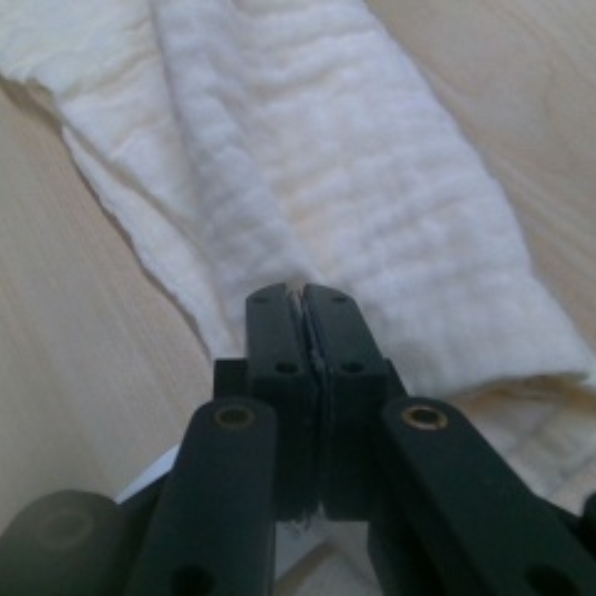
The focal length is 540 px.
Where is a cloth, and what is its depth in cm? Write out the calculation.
Location: (319, 150)
Endpoints: (176, 299), (434, 93)
Size in the image = sqrt((434 - 176)^2 + (299 - 93)^2) = 330 px
True size ≈ 7.8 cm
Distance = focal length * true size / size in the image = 540 * 7.8 / 330 = 12.8 cm
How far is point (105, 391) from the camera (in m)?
0.121
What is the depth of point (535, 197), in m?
0.125
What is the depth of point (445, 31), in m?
0.149
